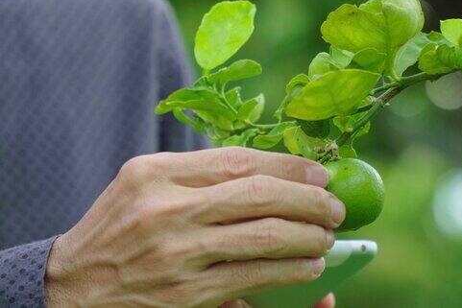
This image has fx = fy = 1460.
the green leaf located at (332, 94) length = 50 millimeters.
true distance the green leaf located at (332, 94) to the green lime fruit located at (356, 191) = 80 millimeters.
